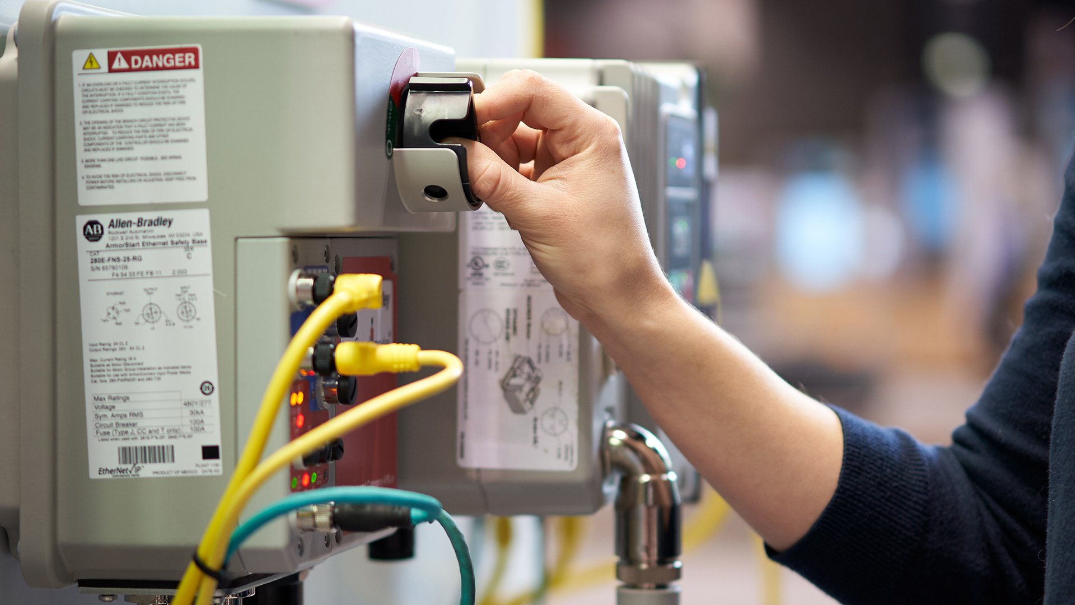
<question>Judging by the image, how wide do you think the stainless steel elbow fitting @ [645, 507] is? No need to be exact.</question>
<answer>4 centimeters</answer>
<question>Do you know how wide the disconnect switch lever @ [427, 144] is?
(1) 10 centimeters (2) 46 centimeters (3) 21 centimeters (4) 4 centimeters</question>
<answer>4</answer>
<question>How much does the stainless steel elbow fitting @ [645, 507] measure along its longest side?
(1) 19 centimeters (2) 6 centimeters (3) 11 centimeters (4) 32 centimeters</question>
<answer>3</answer>
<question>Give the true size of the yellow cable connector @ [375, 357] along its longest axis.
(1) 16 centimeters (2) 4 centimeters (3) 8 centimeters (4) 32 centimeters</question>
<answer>2</answer>
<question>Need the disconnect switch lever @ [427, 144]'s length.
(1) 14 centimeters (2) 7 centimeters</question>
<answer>2</answer>
